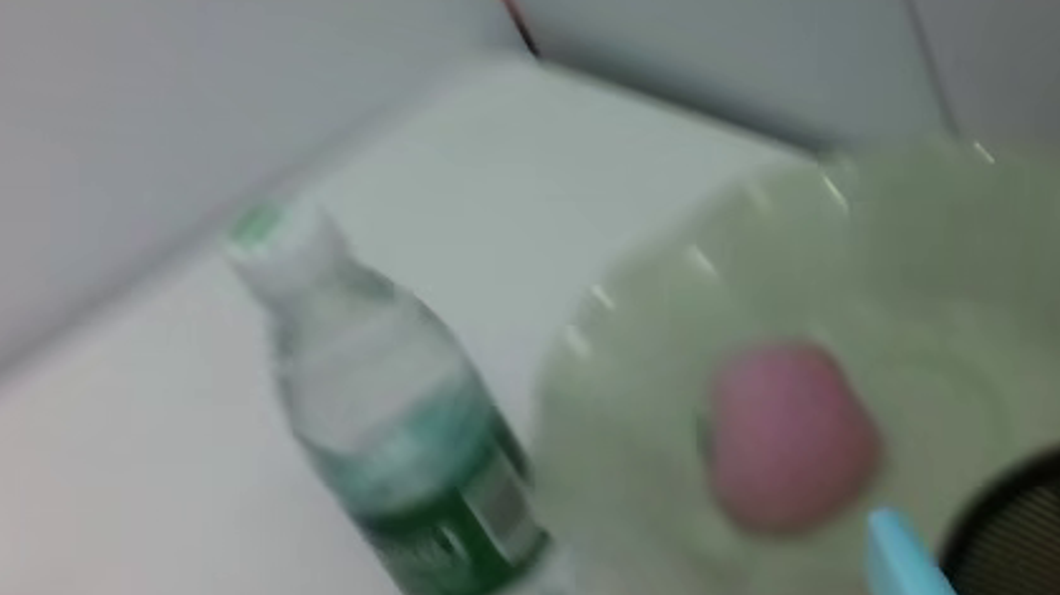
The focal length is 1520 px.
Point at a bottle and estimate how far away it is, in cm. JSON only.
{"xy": [400, 427], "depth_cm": 47.3}
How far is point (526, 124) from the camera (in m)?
0.857
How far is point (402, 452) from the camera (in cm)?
47.5
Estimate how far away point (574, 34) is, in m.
0.900
